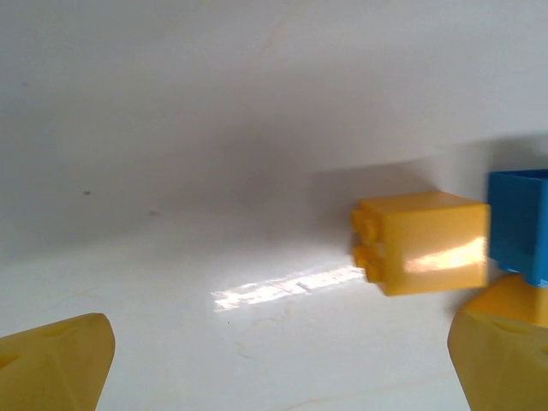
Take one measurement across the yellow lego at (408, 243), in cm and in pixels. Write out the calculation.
True size ≈ 5.1 cm
Edge pixels: (353, 249), (486, 236)
Size in the image = √((486 - 353)² + (249 - 236)²) = 134 px
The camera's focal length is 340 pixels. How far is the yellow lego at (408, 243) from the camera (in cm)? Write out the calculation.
Depth = focal length · true size / size in the image = 340 · 5.1 / 134 = 12.9 cm
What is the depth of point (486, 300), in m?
0.15
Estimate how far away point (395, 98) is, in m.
0.14
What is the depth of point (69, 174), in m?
0.14
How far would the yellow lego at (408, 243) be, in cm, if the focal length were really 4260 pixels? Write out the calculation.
Depth = focal length · true size / size in the image = 4260 · 5.1 / 134 = 162.1 cm
